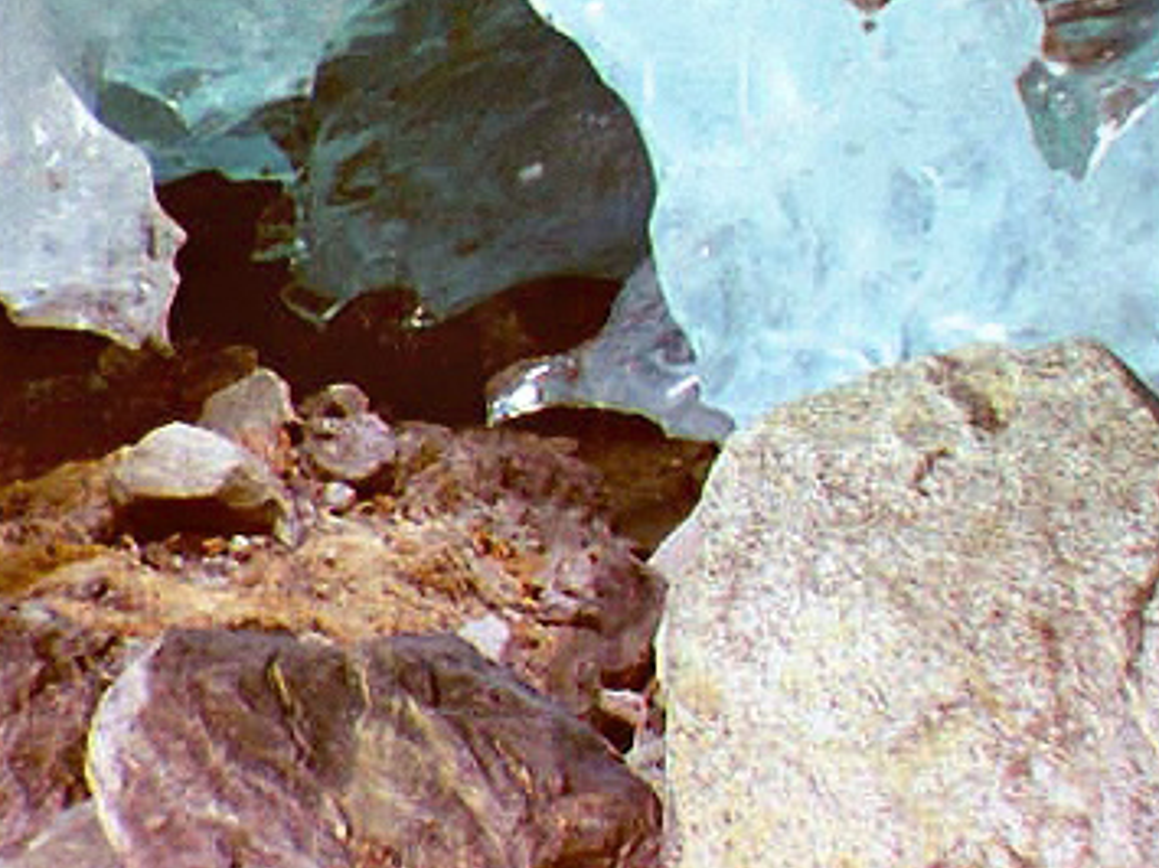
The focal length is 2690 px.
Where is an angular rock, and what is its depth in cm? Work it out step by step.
Pixel: (197, 487)
Opposite edges: (109, 474), (292, 507)
Apparent size = √((292 − 109)² + (507 − 474)²) = 186 px
Actual size ≈ 25.0 cm
Depth = focal length × actual size ÷ apparent size = 2690 × 25.0 ÷ 186 = 361.6 cm
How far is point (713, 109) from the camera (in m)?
3.20
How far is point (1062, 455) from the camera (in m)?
2.67
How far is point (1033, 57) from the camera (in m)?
3.15
